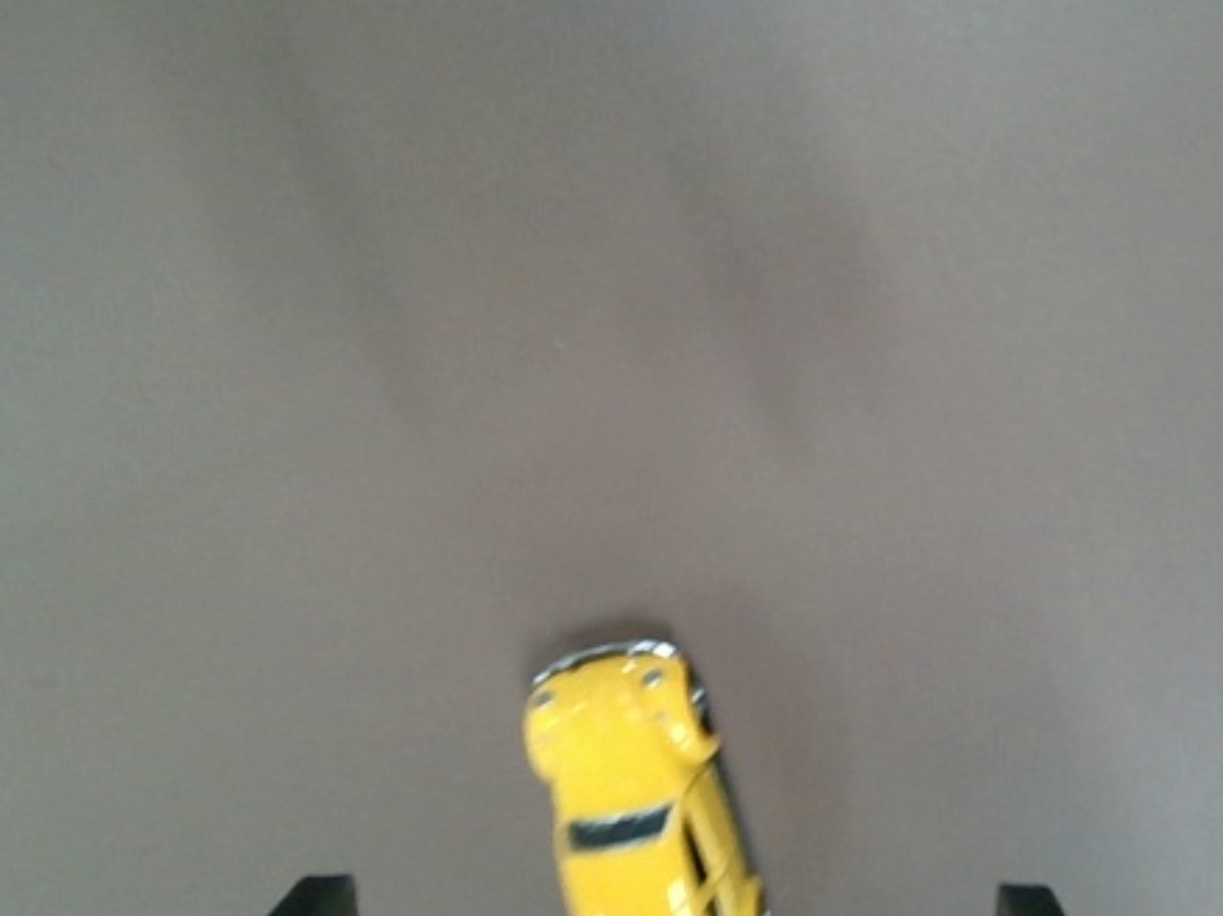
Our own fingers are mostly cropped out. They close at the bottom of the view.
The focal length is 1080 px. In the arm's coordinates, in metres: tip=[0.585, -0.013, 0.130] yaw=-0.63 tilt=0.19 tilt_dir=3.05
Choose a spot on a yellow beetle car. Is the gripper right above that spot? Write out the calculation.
Yellow beetle car: pixel (660, 883)
Where the gripper would land: (794, 630)
Offset right in the image ~ -0.030 m
Offset up in the image ~ -0.056 m
Image right, in the arm's axes = (cos(yaw), sin(yaw)) = (cos(-0.63), sin(-0.63)) = (0.808, -0.589)
Image up, in the arm's axes = (-sin(yaw), cos(yaw)) = (0.589, 0.808)
Move = offset right * image right + offset up * image up = -0.030 * (0.808, -0.589) + (-0.056) * (0.589, 0.808) = (-0.057, -0.028) m
New position = tip + move = (0.585, -0.013) + (-0.057, -0.028) = (0.528, -0.041) m
Length of the move = sqrt((-0.057)**2 + (-0.028)**2) = 0.064 m
Lined up (within 0.02 m)? 0.064 >= 0.02, so no
